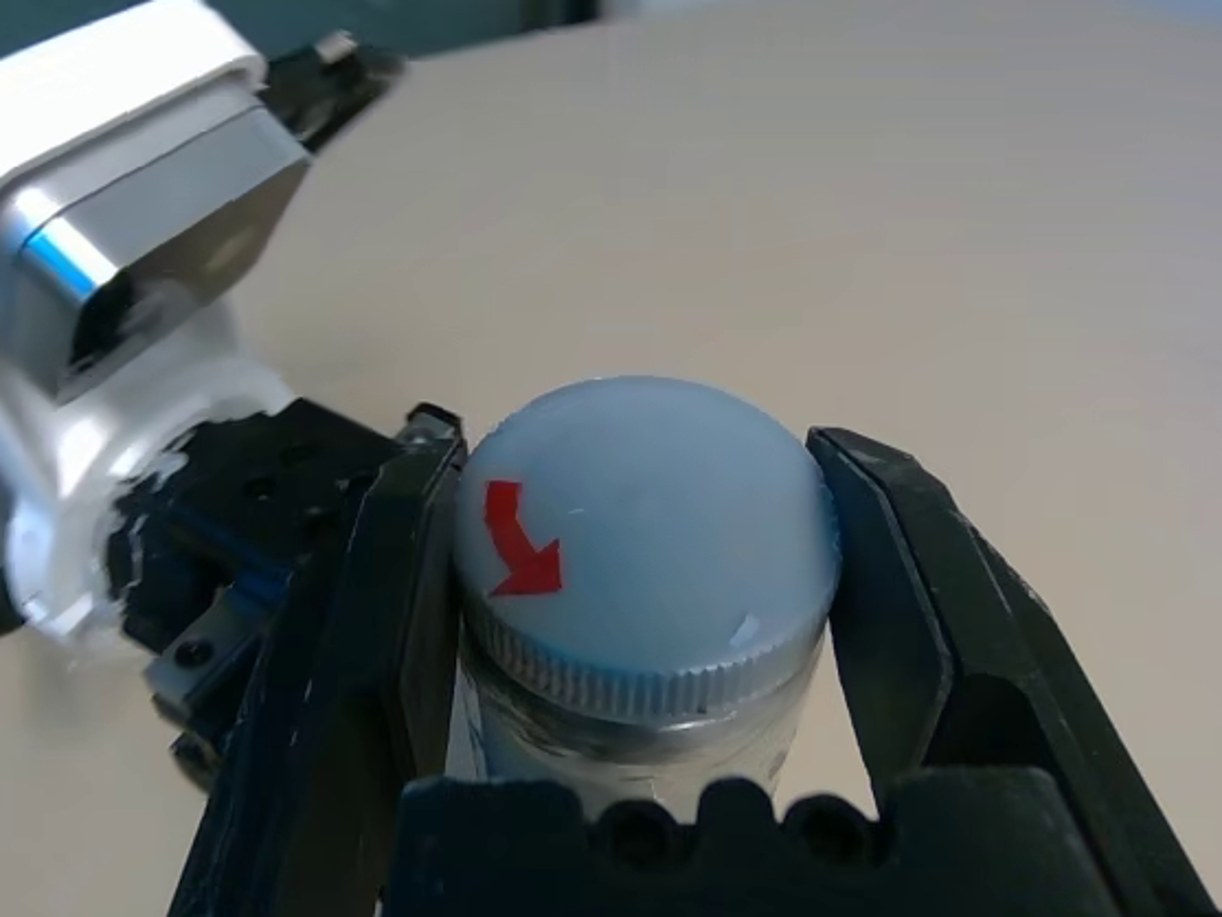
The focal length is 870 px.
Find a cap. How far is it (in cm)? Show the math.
Location: (637, 534)
Edge pixels: (455, 550), (839, 550)
Apparent size = 839 - 455 = 384 px
True size ≈ 4.8 cm
Depth = focal length · true size / apparent size = 870 · 4.8 / 384 = 10.9 cm
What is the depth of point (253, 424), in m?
0.18
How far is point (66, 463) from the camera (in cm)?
16.3
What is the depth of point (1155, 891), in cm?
6.5
